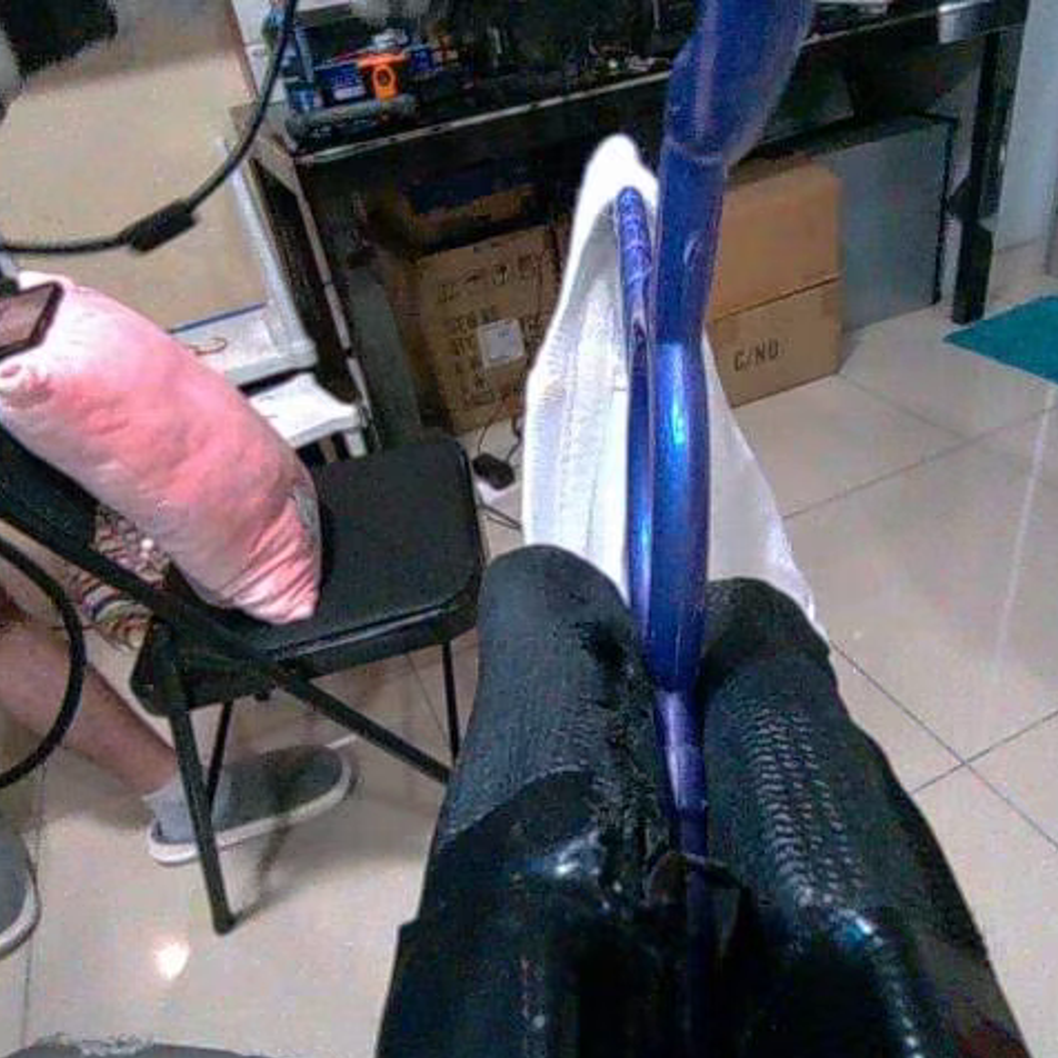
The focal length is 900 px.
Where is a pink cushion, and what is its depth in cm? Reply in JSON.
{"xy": [114, 401], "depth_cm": 76.2}
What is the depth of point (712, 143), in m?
0.069
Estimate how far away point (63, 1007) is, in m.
0.982
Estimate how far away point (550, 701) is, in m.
0.069
